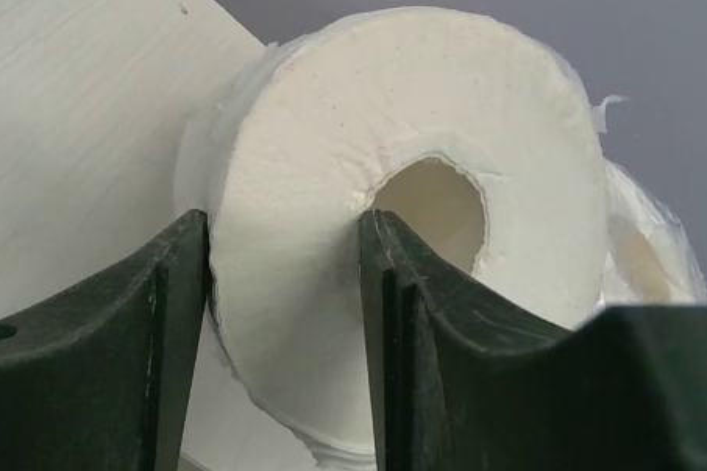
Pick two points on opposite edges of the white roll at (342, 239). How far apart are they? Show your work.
True span ≈ 10.4 cm
Edge pixels: (215, 324), (574, 86)
Span in pixels = √((574 - 215)² + (324 - 86)²) = 431 px
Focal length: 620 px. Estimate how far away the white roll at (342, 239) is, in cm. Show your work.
Depth = focal length · true span / span in pixels = 620 · 10.4 / 431 = 15.0 cm
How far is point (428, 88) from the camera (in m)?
0.14
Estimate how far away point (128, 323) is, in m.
0.08
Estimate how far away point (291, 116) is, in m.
0.14
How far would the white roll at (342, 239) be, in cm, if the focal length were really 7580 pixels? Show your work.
Depth = focal length · true span / span in pixels = 7580 · 10.4 / 431 = 182.9 cm
